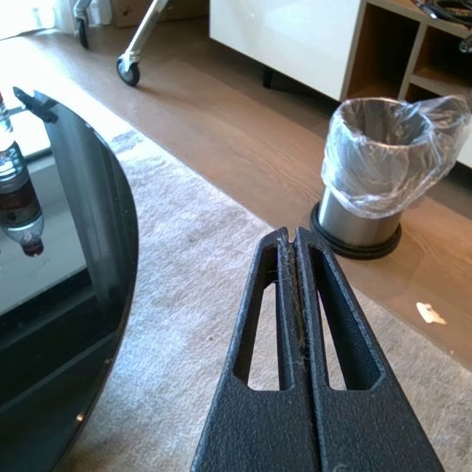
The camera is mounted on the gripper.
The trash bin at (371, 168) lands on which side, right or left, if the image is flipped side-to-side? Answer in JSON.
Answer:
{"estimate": "left"}
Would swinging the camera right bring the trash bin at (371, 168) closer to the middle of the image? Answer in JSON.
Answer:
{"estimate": "yes"}
